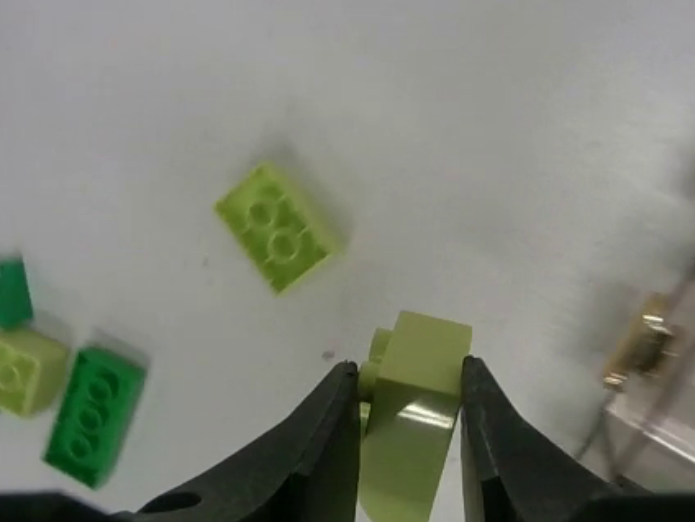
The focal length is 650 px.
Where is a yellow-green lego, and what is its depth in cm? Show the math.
Pixel: (18, 366)
Opposite edges: (5, 411), (32, 330)
Span in pixels = √((32 - 5)² + (411 - 330)²) = 85 px
Actual span ≈ 3.9 cm
Depth = focal length · actual span / span in pixels = 650 · 3.9 / 85 = 29.8 cm
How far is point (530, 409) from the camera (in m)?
0.278
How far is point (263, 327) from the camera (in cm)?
29.3
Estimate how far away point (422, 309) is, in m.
0.280
